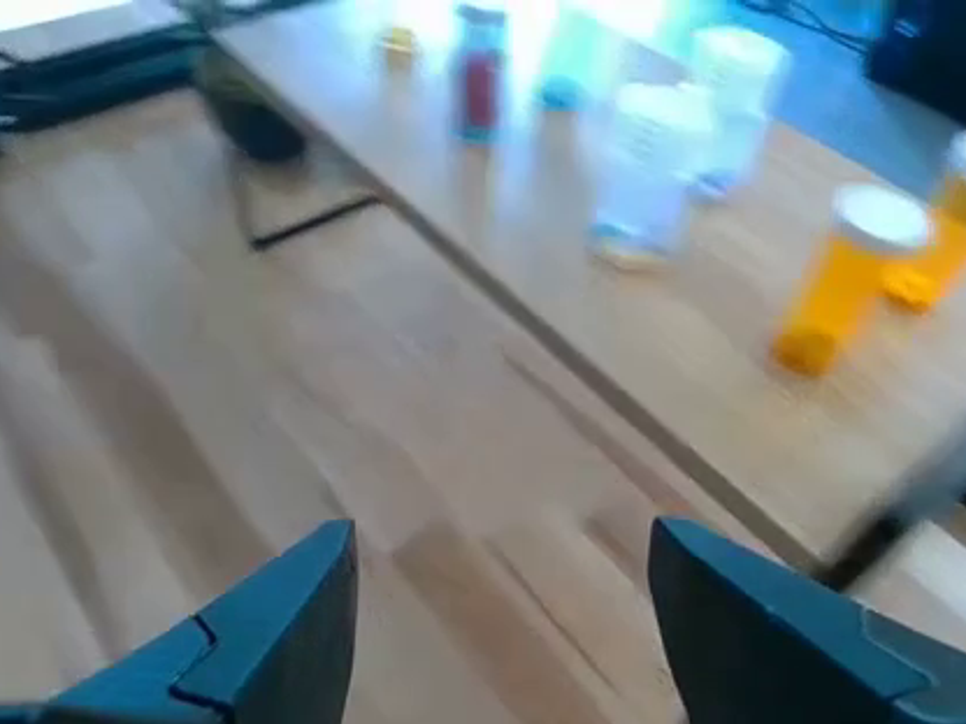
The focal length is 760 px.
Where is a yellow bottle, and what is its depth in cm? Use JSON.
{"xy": [881, 221], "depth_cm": 22.3}
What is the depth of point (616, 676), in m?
0.344
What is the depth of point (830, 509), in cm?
23.2
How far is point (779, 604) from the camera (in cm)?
7.7
